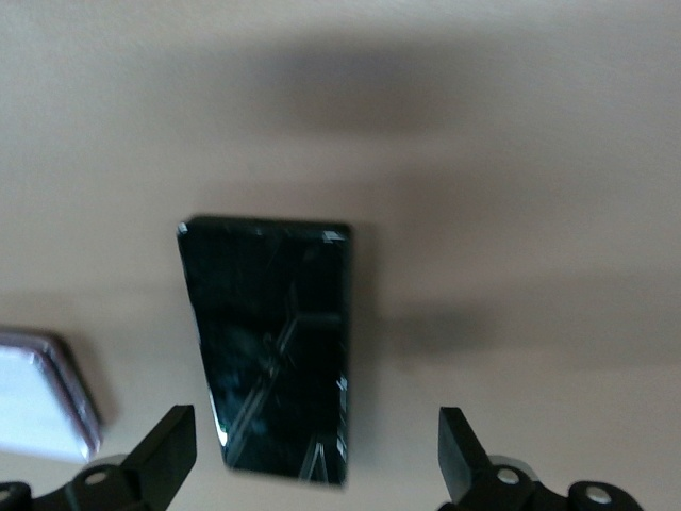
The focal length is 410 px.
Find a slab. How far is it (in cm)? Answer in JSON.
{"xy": [271, 351], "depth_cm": 18.7}
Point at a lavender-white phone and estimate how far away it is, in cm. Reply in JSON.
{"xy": [37, 389], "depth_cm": 21.5}
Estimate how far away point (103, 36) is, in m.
0.141
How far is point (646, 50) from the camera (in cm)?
12.2
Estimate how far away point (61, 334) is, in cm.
21.8
